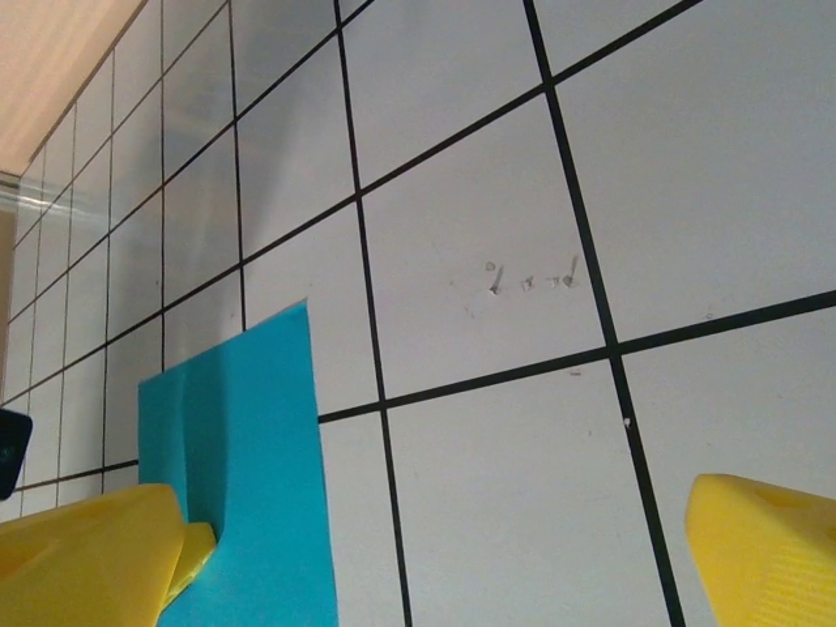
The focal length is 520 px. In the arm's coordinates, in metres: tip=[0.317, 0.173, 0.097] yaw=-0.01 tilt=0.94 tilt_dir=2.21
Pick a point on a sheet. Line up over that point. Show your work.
Sheet: at (255, 457)
Spot straight below the gripper: (608, 477)
Offset right in the image: about -0.187 m
Offset up in the image: about 0.005 m
Image right, in the arm's axes = (cos(yaw), sin(yaw)) = (cos(-0.01), sin(-0.01)) = (1.000, -0.010)
Image up, in the arm's axes = (-sin(yaw), cos(yaw)) = (0.010, 1.000)
Move = offset right * image right + offset up * image up = -0.187 * (1.000, -0.010) + 0.005 * (0.010, 1.000) = (-0.187, 0.007) m
Goal = tip + move = (0.317, 0.173) + (-0.187, 0.007) = (0.130, 0.180) m
Distance to move = sqrt((-0.187)^2 + 0.007^2) = 0.187 m
Lined up before moving (within 0.02 m)? 0.187 >= 0.02, so no
